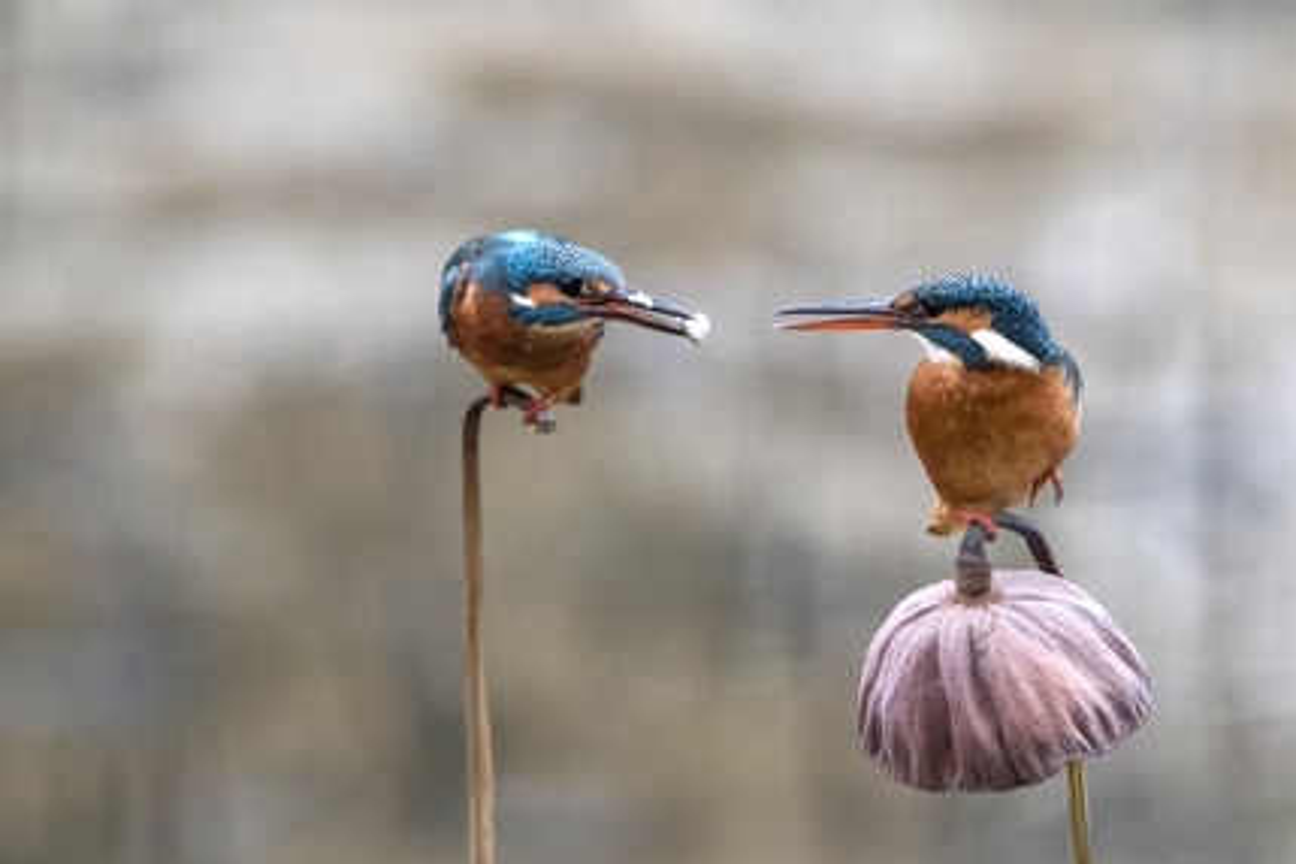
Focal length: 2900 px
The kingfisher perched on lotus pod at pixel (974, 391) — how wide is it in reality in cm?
About 4.8 cm
